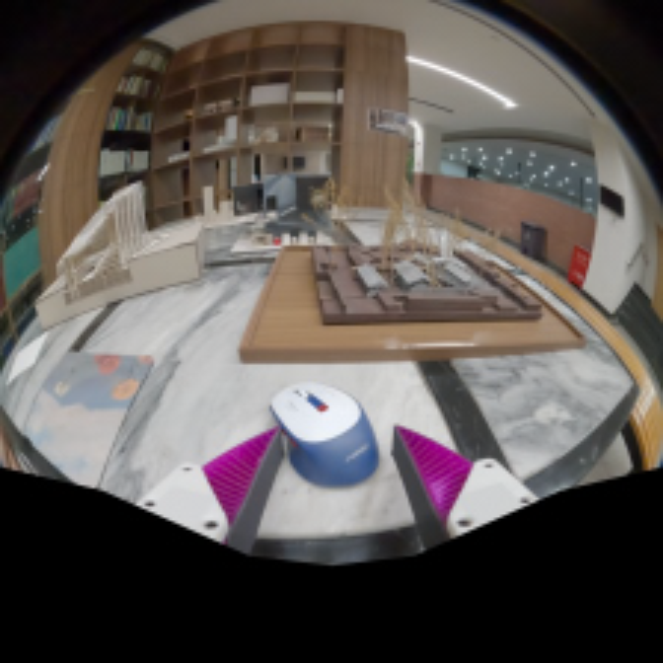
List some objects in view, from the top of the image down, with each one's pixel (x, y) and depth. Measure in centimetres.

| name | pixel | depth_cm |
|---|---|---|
| black computer monitor | [306, 184] | 58.2 |
| black computer monitor | [247, 199] | 68.3 |
| white architectural model | [223, 214] | 131.1 |
| black trash bin | [534, 238] | 312.7 |
| brown architectural model | [356, 285] | 41.6 |
| wooden board | [285, 327] | 34.0 |
| blue and white computer mouse | [330, 436] | 16.9 |

